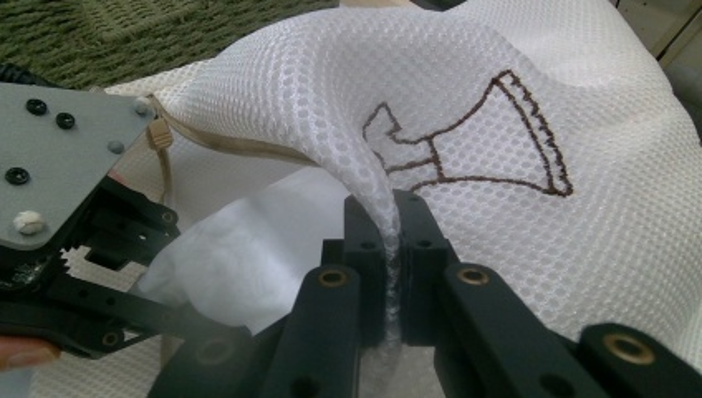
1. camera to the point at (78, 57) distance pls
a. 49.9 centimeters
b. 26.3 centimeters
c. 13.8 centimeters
b
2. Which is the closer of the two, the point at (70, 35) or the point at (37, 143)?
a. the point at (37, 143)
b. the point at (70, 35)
a
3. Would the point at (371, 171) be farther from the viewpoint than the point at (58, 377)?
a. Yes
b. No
b
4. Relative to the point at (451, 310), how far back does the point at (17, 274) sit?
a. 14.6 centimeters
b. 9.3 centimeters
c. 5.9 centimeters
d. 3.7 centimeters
c
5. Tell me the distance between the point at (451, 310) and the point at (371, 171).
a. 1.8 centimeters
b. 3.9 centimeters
b
